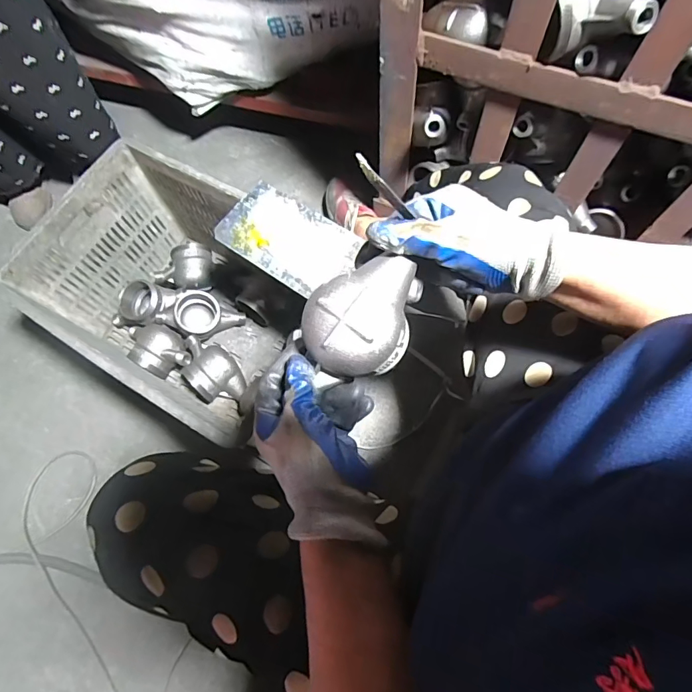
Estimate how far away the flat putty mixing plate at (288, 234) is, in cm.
63.2
